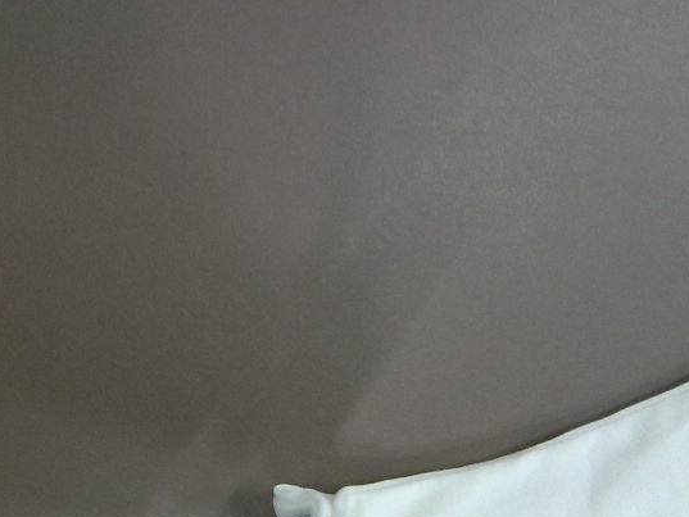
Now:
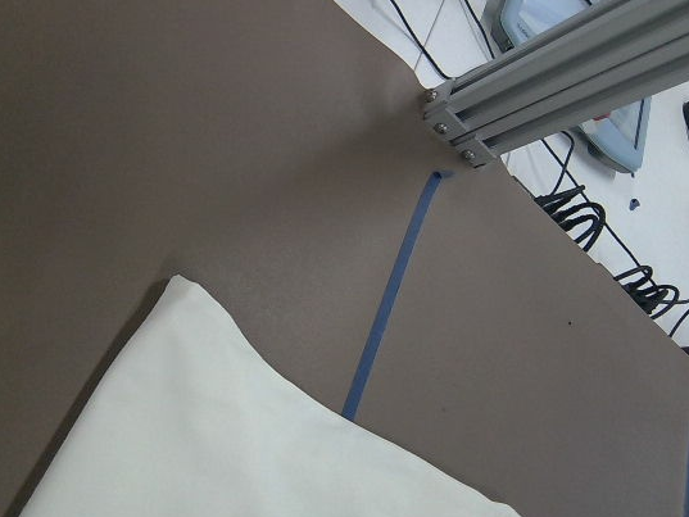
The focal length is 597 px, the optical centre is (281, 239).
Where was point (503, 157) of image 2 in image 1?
out of view
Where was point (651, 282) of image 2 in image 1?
out of view
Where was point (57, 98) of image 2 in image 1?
out of view
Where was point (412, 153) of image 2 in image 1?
out of view
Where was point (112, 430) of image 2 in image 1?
out of view
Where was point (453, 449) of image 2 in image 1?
out of view
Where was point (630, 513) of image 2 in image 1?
out of view
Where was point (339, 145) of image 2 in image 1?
out of view
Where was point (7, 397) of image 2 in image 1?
out of view
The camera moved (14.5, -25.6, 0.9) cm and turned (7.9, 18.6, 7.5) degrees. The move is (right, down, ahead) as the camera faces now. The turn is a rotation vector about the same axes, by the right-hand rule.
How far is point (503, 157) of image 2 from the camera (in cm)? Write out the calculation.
Same point in image 1: out of view, so can't triangulate
Estimated depth ≈ 67.0 cm
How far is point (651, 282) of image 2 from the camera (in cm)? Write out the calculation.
Same point in image 1: out of view, so can't triangulate
Estimated depth ≈ 70.2 cm
